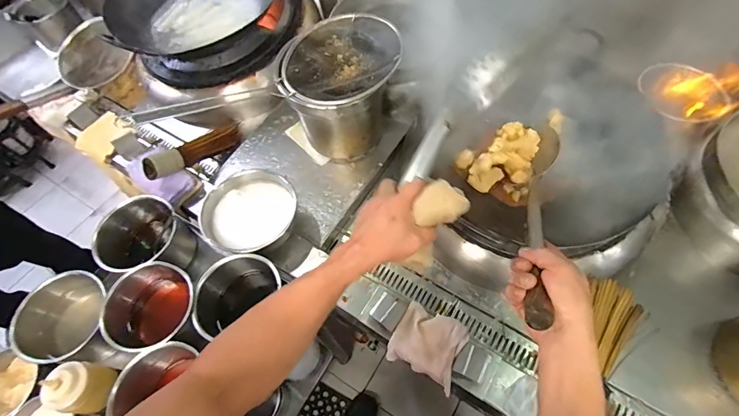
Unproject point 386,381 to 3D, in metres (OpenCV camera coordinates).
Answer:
(0.059, 0.604, 1.353)

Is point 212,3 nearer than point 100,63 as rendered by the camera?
Yes

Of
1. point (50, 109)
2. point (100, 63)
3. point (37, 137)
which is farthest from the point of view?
point (37, 137)

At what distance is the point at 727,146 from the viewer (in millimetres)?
716

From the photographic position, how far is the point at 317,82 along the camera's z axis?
2.618 feet

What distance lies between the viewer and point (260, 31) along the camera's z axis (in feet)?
3.33

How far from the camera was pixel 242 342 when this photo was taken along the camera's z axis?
412mm

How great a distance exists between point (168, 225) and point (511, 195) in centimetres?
66.6

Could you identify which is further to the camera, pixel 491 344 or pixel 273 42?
pixel 273 42

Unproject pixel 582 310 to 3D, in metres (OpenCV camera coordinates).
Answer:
(0.211, 0.101, 0.378)

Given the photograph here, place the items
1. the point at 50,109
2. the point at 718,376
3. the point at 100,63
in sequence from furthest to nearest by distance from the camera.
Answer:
the point at 100,63 > the point at 50,109 > the point at 718,376

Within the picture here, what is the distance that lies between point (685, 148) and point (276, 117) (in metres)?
0.85

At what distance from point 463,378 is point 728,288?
1.998 feet

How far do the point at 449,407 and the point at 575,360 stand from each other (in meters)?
1.04

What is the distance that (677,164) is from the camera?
59.2 centimetres

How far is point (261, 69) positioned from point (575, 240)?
0.83m

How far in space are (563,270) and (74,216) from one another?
2083 mm

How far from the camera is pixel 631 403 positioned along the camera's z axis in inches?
26.03

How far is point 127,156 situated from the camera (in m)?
0.95

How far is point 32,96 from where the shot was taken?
1045 mm

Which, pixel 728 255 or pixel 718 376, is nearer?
pixel 718 376

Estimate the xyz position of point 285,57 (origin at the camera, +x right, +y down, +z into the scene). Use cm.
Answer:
(-17.2, -31.1, 81.0)

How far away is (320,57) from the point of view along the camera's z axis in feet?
2.70
